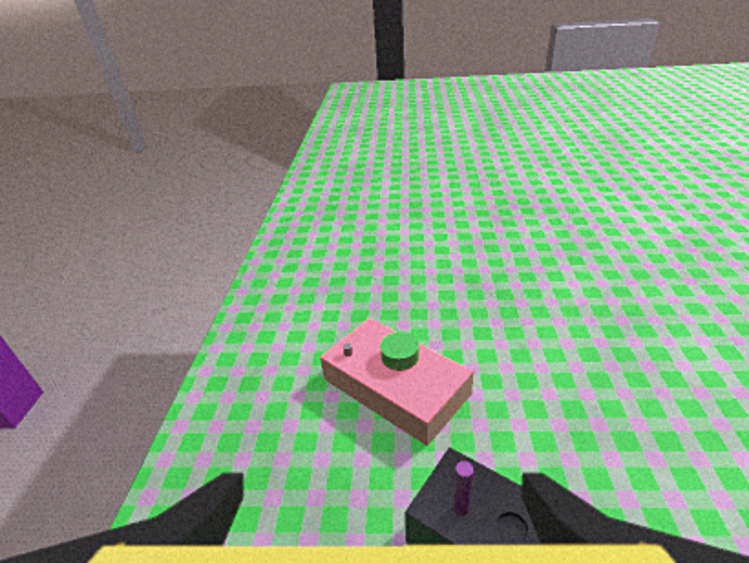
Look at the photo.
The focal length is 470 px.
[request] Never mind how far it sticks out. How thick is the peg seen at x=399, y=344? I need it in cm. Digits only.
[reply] 2.5
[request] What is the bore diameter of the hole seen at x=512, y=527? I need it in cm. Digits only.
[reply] 1.3
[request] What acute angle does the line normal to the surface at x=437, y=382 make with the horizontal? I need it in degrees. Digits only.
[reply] 90
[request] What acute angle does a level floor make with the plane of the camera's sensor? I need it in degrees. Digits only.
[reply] 54
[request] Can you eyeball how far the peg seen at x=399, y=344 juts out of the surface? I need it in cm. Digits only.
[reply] 1.1
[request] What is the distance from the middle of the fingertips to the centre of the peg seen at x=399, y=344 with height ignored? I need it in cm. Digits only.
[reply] 14.6
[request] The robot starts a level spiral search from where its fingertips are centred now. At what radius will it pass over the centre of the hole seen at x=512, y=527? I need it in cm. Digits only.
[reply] 5.6
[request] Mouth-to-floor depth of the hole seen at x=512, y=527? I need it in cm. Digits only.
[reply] 0.3
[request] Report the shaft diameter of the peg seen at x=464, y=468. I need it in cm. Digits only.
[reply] 0.7
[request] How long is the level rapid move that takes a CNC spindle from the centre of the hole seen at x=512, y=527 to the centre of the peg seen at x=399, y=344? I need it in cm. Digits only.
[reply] 12.9
